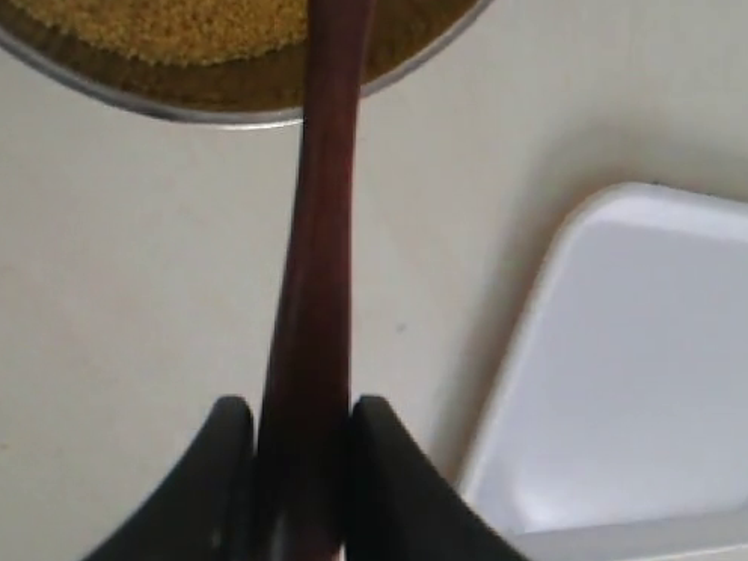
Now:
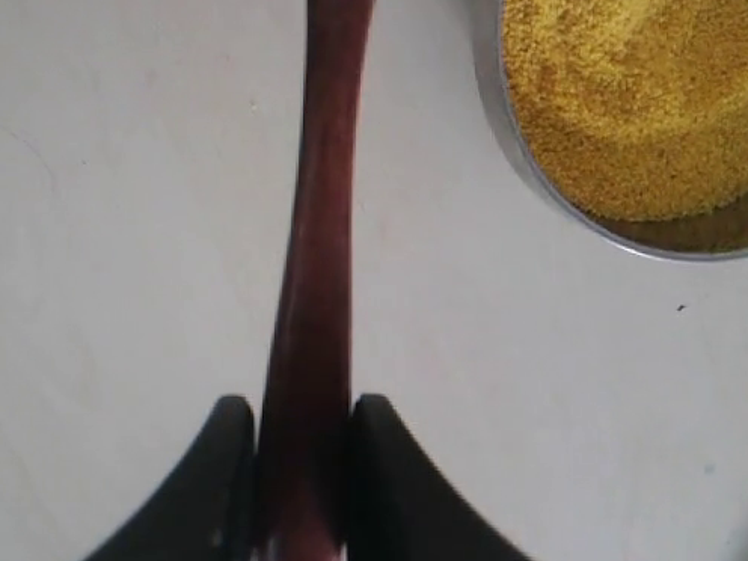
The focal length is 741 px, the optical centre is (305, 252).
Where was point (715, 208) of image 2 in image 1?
hidden
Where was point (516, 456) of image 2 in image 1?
[170, 373]
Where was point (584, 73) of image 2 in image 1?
out of view
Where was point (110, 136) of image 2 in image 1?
out of view
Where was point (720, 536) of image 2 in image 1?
[422, 391]
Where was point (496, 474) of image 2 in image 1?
[150, 399]
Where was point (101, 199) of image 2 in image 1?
out of view
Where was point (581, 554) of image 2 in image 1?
hidden
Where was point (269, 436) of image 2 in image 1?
on the gripper
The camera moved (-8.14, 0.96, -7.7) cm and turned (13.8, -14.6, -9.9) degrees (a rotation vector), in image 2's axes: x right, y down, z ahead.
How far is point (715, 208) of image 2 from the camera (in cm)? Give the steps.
In image 1: hidden, so can't triangulate
Estimated depth ≈ 24.7 cm
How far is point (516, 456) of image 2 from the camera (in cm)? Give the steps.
In image 1: (170, 373)
Lens distortion: small
With the camera's turn undone = (170, 373) rotated by (-13.8, 14.6, 9.9) degrees = (322, 553)
Parallax in x = 322 - 516 = -194 px
Pixels from centre = 322 - 305 = 17 px
Depth = (focal length * move right - pixels from centre * move ahead) / parallax = (741 * (-8.14) - 17 * (-7.7)) / (-194) = (-6031.74 - (-130.9)) / (-194) = -5900.84 / (-194) = 30.4 cm
